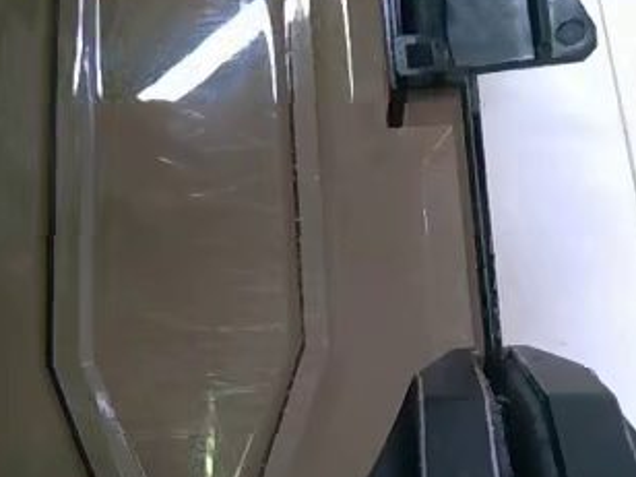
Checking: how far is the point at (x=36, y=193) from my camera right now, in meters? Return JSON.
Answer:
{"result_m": 0.142}
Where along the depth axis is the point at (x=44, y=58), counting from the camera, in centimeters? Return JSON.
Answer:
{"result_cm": 15.0}
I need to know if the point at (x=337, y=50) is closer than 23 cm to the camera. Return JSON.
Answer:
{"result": true}
